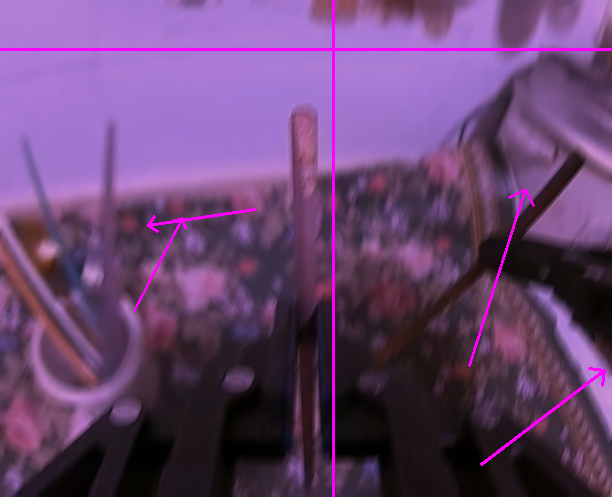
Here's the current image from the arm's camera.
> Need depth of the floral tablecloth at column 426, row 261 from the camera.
The floral tablecloth at column 426, row 261 appears at a camera distance of 17.8 inches.
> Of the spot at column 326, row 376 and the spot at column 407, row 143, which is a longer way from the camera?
Of the spot at column 326, row 376 and the spot at column 407, row 143, the one with the larger depth is the spot at column 407, row 143.
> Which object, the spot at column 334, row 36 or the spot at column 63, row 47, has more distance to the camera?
Of the spot at column 334, row 36 and the spot at column 63, row 47, the more distant from the viewpoint is the spot at column 334, row 36.
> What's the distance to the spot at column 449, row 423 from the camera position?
From the viewpoint of this photo, the spot at column 449, row 423 is 2.7 inches away.
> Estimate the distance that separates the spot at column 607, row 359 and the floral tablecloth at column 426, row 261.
Going straight from the spot at column 607, row 359 to the floral tablecloth at column 426, row 261 covers 12.0 inches.
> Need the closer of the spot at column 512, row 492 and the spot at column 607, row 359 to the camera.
Of the spot at column 512, row 492 and the spot at column 607, row 359, the shallower in depth is the spot at column 512, row 492.
